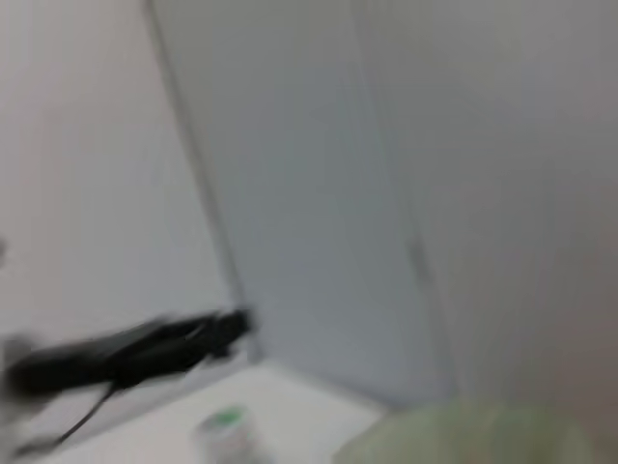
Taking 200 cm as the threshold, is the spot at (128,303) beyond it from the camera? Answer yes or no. no
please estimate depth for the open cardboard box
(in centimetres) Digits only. open cardboard box not visible
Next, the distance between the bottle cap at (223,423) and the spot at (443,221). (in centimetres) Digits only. 26.5
